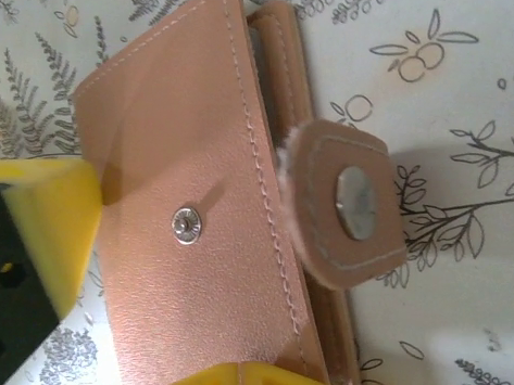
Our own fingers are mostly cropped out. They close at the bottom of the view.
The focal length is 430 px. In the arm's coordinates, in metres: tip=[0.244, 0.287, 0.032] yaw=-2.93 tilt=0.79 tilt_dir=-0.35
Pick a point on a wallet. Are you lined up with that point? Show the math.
Wallet: at (200, 212)
Going straight down, the gripper lands at: (289, 357)
Error right in the picture ~ -0.013 m
Error up in the picture ~ 0.038 m
Picture right, in the arm's axes = (cos(yaw), sin(yaw)) = (cos(-2.93), sin(-2.93)) = (-0.978, -0.210)
Picture up, in the arm's axes = (-sin(yaw), cos(yaw)) = (0.210, -0.978)
Move = error right * picture right + error up * picture up = -0.013 * (-0.978, -0.210) + 0.038 * (0.210, -0.978) = (0.021, -0.034) m
New position = tip + move = (0.244, 0.287) + (0.021, -0.034) = (0.265, 0.253) m
Distance to move = sqrt(0.021**2 + (-0.034)**2) = 0.040 m
Lined up (within 0.02 m)? 0.040 >= 0.02, so no
